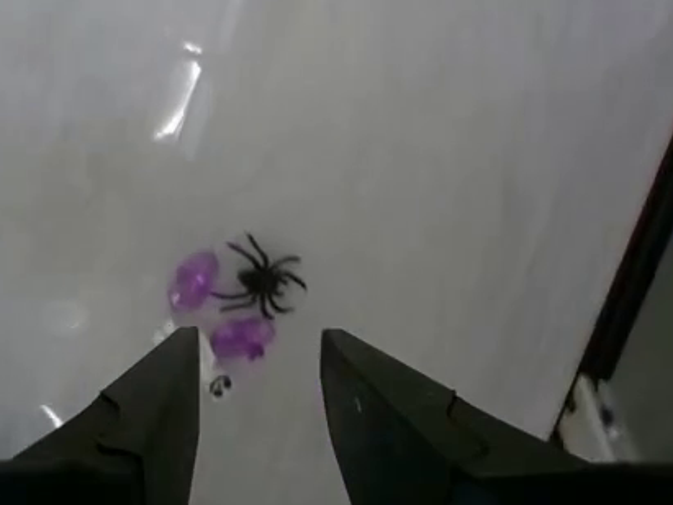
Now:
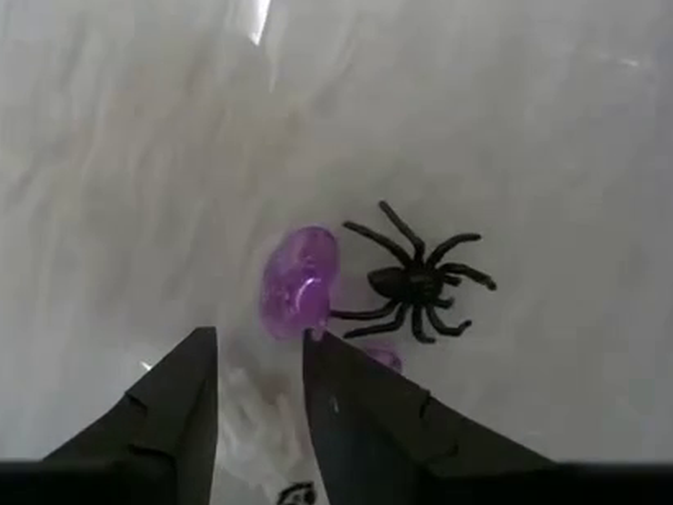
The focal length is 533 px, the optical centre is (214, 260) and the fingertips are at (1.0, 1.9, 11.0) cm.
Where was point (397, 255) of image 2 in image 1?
[254, 264]
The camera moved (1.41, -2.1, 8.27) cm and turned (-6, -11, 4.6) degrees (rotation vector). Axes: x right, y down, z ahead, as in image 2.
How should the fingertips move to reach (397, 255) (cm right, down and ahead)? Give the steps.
Match in image 1: (254, 264)
Lens distortion: small
Corrected for the turn = (254, 264) rotated by (6, 11, -4.6) degrees = (358, 200)
Disparity in y = 200 - 255 = -55 px
Pixels from centre = 200 - 260 = -60 px
Depth = (focal length * move down - pixels from centre * move ahead) / disparity = (533 * (-2.1) - (-60) * 8.27) / (-55) = (-1119.3 - (-496.2)) / (-55) = -623.1 / (-55) = 11.3 cm
Right of the camera = (x - centre x) * depth / focal length = (397 - 214) * 11.3 / 533 = 3.9 cm
Down from the camera = (y - centre y) * depth / focal length = (255 - 260) * 11.3 / 533 = -0.1 cm
From the fingertips = (right, down, depth) - fingertips = (3.9, -0.1, 11.3) - (1.0, 1.9, 11.0) = (2.9, -2.0, 0.3) cm
Would closing now pinch that exact spot? maybe
